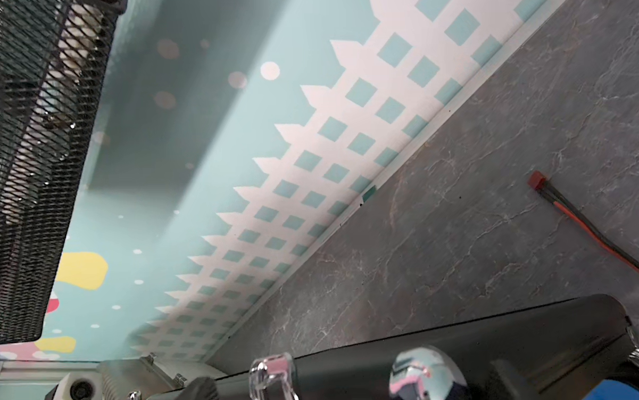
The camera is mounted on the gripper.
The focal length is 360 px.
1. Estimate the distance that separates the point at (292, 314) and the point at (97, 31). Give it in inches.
19.5 inches
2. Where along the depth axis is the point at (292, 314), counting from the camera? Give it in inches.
24.0 inches
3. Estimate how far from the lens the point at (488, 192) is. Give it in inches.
14.1 inches
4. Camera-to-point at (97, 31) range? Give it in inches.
7.7 inches
